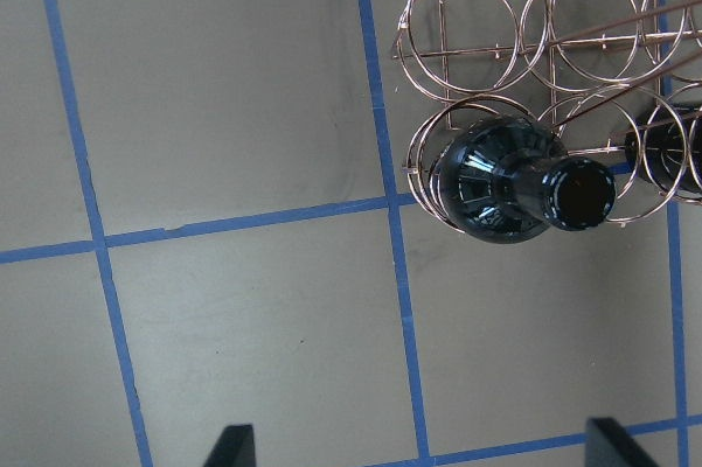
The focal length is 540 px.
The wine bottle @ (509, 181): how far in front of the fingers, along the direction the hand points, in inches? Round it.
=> 4
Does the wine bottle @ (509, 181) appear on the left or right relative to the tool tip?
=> right
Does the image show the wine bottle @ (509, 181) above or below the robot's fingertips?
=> above
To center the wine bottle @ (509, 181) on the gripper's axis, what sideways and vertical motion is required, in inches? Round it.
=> right 2 and up 3
